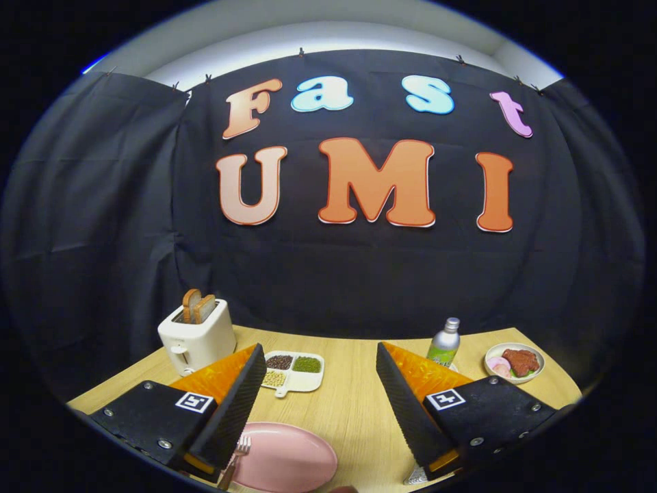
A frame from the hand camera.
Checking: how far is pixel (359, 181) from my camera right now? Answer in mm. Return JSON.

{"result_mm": 630}

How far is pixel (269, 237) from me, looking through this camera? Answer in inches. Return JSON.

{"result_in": 29.1}

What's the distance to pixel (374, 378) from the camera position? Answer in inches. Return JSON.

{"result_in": 16.8}

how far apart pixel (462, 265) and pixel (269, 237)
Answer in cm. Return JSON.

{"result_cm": 64.1}

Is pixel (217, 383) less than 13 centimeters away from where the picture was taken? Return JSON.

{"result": true}

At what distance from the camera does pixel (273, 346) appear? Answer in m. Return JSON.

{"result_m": 0.584}

